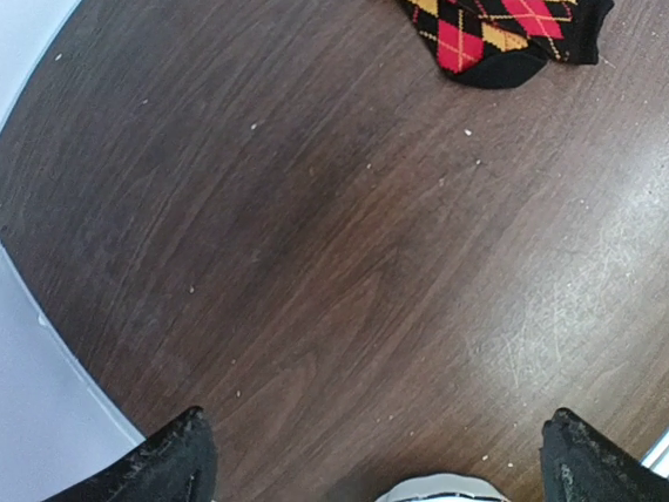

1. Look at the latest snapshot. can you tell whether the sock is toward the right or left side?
Right.
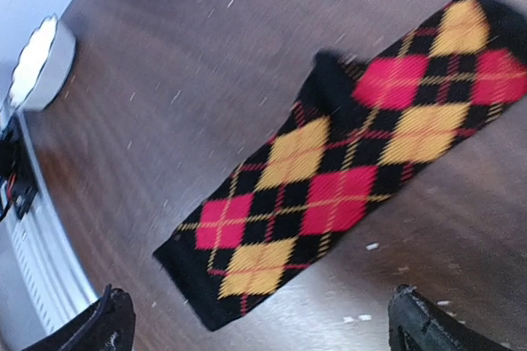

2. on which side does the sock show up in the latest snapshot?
Right.
